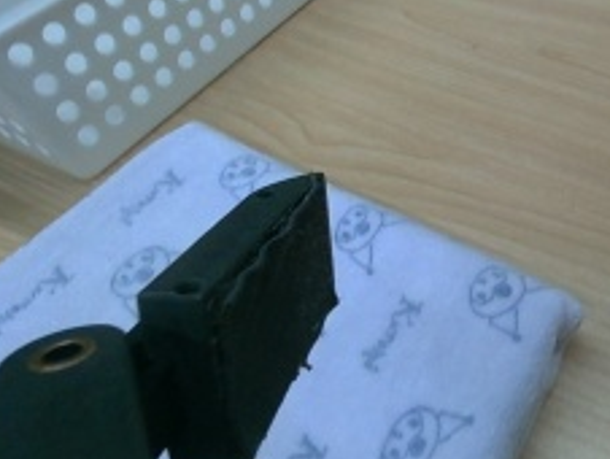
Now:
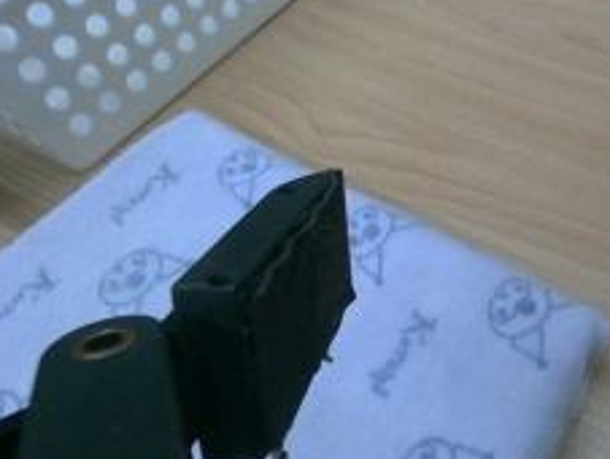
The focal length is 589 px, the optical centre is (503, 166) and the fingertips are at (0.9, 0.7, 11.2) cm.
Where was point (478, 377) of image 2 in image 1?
[460, 352]
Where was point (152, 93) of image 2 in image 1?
[154, 106]
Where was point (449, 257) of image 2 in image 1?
[433, 249]
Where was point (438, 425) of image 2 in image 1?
[424, 395]
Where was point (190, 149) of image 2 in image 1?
[193, 157]
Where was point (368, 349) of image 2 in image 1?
[360, 331]
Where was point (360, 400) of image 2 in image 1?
[353, 376]
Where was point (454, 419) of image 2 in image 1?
[439, 390]
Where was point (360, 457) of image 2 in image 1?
[354, 425]
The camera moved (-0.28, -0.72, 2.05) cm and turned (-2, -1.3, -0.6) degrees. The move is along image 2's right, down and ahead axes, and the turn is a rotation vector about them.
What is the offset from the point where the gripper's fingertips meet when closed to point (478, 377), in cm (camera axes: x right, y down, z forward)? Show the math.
In image 1: (460, 352)
Lens distortion: small
Without the rotation = (460, 352) rotated by (2, 1.3, 0.6) degrees = (472, 329)
Parallax in y = 329 - 377 = -48 px
Pixels from centre = 329 - 166 = 163 px
Depth = (focal length · move down - pixels from centre · move ahead) / parallax = (589 · (-0.72) - 163 · 2.05) / (-48) = (-424.08 - 334.15) / (-48) = -758.23 / (-48) = 15.8 cm
Right of the camera = (x - centre x) · depth / focal length = (478 - 503) · 15.8 / 589 = -0.7 cm
Down from the camera = (y - centre y) · depth / focal length = (377 - 166) · 15.8 / 589 = 5.7 cm
Offset = (right, down, depth) - fingertips = (-0.7, 5.7, 15.8) - (0.9, 0.7, 11.2) = (-1.6, 5.0, 4.6) cm
Would the fingertips close on that exact spot? no
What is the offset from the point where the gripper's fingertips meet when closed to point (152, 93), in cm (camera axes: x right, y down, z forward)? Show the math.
In image 1: (154, 106)
Lens distortion: small
Without the rotation = (154, 106) rotated by (2, 1.3, 0.6) degrees = (171, 83)
Parallax in x = 171 - 152 = 19 px
Pixels from centre = 171 - 503 = -332 px
Depth = (focal length · move right - pixels from centre · move ahead) / parallax = (589 · (-0.28) - (-332) · 2.05) / 19 = (-164.92 - (-680.6)) / 19 = 515.68 / 19 = 27.1 cm
Right of the camera ≈ -16.3 cm
Down from the camera ≈ -3.4 cm
Offset = (right, down, depth) - fingertips = (-16.3, -3.4, 27.1) - (0.9, 0.7, 11.2) = (-17.2, -4.1, 15.9) cm
Would the fingertips close on that exact spot? no
